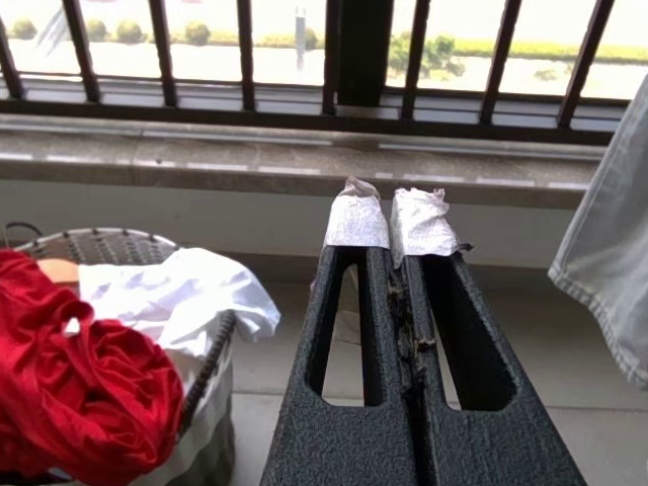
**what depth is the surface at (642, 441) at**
106.8 centimeters

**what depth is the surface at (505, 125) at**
107.3 centimeters

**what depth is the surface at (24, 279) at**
75.9 centimeters

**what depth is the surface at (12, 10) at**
101.4 centimeters

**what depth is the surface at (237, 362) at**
115.2 centimeters

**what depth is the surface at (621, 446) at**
106.3 centimeters

